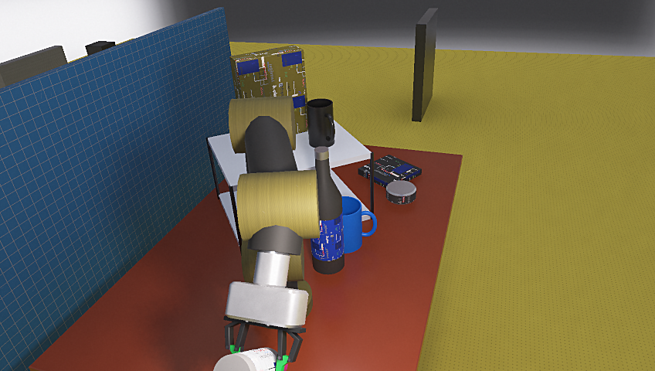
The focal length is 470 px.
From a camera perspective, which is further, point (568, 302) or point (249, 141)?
point (568, 302)

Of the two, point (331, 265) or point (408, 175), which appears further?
point (408, 175)

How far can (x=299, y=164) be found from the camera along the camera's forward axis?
114.0 cm

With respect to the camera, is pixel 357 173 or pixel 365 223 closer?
pixel 365 223

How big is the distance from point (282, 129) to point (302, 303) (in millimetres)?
314

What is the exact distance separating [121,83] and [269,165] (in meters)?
0.68

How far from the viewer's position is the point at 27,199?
0.99 metres

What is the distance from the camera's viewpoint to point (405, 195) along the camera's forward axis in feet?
4.28

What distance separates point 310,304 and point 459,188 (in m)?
1.97

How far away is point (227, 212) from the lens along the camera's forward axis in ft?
4.29

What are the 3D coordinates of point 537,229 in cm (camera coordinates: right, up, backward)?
(105.7, -22.0, -238.5)

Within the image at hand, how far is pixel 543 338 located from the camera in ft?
5.90

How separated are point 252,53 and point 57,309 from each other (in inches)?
30.03

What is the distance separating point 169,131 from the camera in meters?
1.40

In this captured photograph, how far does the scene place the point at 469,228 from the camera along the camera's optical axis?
2.42 metres

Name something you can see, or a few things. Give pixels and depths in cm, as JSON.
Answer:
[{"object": "can", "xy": [401, 192], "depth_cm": 131.2}, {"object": "bottle", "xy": [329, 219], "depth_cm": 101.2}, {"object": "mug", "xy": [320, 122], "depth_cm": 117.3}, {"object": "box", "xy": [390, 171], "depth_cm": 145.1}]

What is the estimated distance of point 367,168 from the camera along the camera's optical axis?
4.842ft

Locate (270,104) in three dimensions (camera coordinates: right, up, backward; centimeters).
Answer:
(-10.2, 14.6, -85.4)
